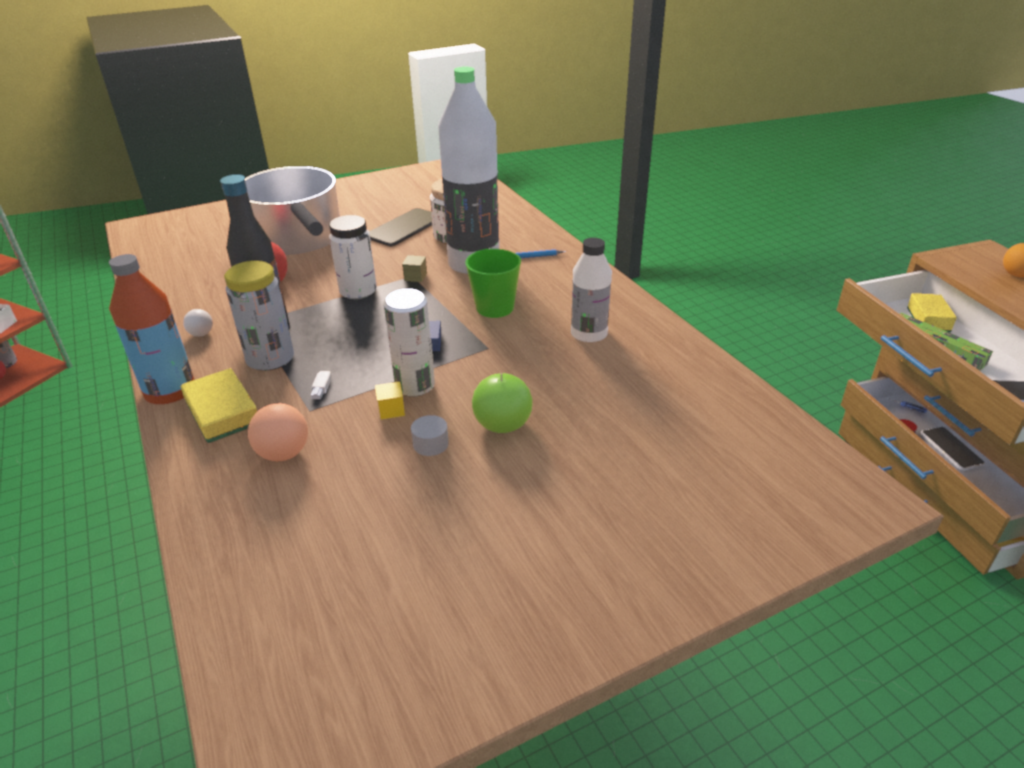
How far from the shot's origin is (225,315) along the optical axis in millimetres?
1149

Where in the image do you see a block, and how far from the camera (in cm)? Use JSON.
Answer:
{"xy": [390, 400], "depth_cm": 92.7}

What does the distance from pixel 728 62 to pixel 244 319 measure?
12.248 feet

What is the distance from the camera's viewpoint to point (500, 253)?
3.732 feet

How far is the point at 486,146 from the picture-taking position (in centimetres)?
112.8

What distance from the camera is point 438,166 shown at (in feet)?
5.373

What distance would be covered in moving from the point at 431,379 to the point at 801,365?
169.9cm

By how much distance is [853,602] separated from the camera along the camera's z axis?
163.1cm

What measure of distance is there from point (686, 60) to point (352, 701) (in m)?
3.949

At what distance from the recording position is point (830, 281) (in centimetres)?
276.2

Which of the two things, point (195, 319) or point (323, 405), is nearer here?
point (323, 405)

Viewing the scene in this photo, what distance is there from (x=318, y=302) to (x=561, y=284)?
0.386 meters

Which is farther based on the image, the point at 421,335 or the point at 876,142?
the point at 876,142

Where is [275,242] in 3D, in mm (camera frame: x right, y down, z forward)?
(-408, -244, 1296)

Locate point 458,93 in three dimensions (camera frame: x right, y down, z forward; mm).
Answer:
(-78, -425, 1098)

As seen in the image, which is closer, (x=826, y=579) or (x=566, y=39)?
(x=826, y=579)

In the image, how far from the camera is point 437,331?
106.1 cm

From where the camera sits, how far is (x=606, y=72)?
381.5 centimetres
